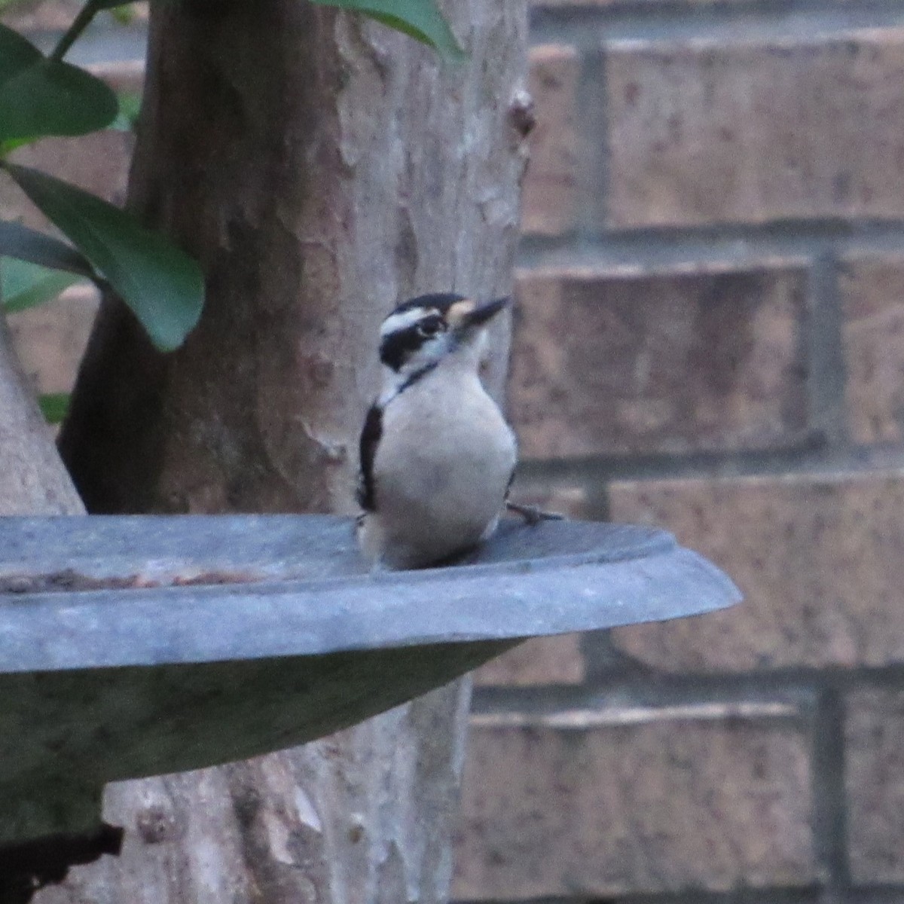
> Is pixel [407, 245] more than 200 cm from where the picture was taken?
no
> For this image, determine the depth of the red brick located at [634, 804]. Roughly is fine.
90 cm
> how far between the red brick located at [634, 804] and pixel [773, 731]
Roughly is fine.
5 cm
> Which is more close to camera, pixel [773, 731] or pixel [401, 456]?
pixel [401, 456]
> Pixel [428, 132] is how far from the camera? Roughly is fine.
73 cm
